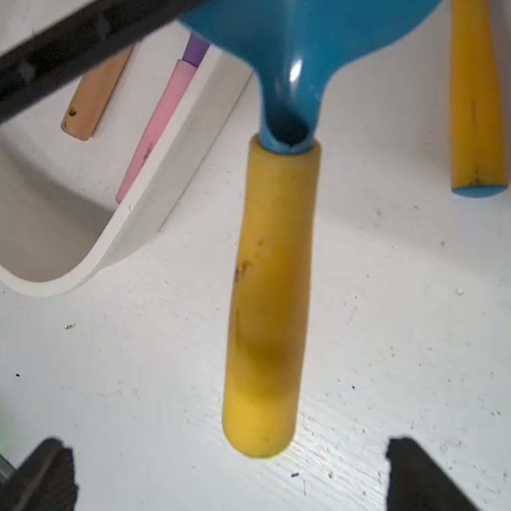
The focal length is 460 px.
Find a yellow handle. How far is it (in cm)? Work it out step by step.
Position in the image: (272, 268)
Endpoints: (232, 294), (308, 301)
Span in pixels = √((308 − 232)² + (301 − 294)²) = 76 px
Actual span ≈ 1.9 cm
Depth = focal length × actual span ÷ span in pixels = 460 × 1.9 ÷ 76 = 11.5 cm
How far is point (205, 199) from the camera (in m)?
0.309
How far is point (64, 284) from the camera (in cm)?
25.2
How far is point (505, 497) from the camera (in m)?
0.223
